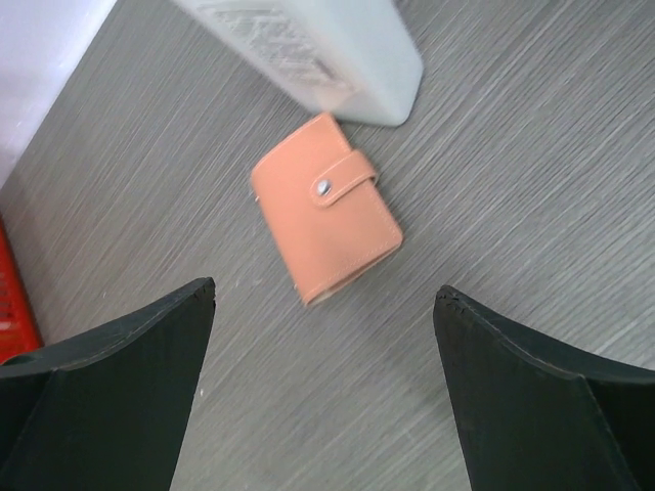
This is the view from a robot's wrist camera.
Between the point at x=262, y=93 and the point at x=321, y=430, the one that lies farther from the camera is the point at x=262, y=93.
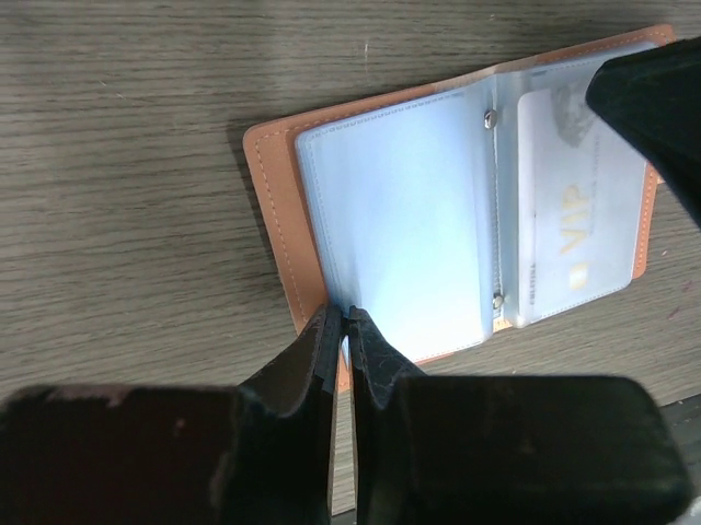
Between the point at x=315, y=453 and the point at x=641, y=216, the one that lies farther from the camera is the point at x=641, y=216.
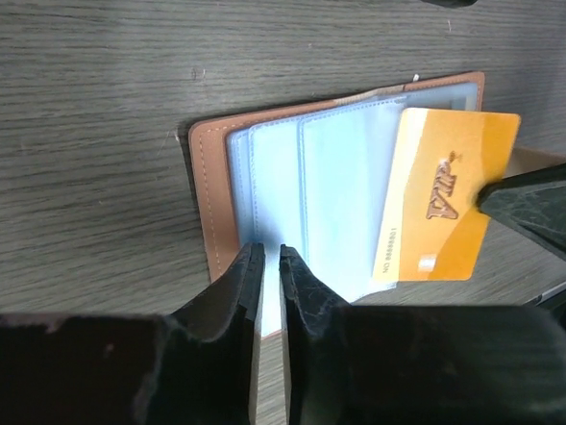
Between the point at x=323, y=164 and the point at x=35, y=26, the one that lies farther from the camera is the point at x=323, y=164.
